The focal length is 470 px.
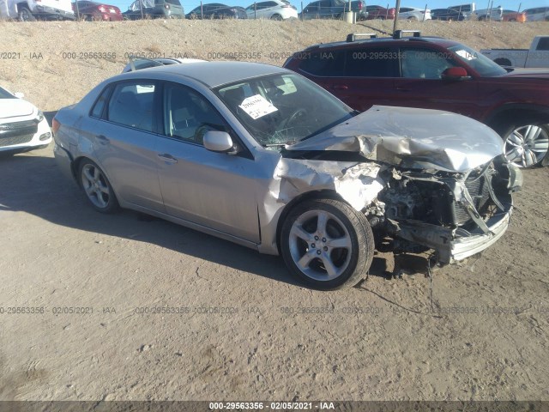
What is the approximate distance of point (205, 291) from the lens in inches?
150

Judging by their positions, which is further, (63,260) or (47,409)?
(63,260)

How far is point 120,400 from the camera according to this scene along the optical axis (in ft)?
9.11

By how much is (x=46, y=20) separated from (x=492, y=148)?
2229 cm

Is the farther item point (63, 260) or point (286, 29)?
point (286, 29)

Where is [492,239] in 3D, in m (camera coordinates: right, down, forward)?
(1.68, 0.26, 3.66)

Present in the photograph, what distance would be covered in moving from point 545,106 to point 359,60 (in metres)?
2.74

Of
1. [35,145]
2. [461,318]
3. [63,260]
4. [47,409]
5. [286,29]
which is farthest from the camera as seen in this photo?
[286,29]

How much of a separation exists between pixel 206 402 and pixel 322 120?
2.72m

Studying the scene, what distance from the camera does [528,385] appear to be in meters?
2.73

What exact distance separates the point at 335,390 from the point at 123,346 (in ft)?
4.82

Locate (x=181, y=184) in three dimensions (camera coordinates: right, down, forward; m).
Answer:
(-0.85, -0.19, 4.31)

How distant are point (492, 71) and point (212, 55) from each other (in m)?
13.8

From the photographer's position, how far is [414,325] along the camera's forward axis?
10.8 ft

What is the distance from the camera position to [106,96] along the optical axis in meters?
5.21

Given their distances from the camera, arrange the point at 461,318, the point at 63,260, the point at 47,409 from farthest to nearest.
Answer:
the point at 63,260, the point at 461,318, the point at 47,409

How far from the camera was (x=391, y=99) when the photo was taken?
23.4ft

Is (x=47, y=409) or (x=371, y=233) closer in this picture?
(x=47, y=409)

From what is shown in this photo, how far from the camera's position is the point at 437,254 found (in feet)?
11.4

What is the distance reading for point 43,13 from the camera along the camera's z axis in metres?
20.8

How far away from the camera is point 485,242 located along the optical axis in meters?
3.58

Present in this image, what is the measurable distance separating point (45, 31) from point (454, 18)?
85.6 feet

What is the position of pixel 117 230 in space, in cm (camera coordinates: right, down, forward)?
(-169, 26, 511)
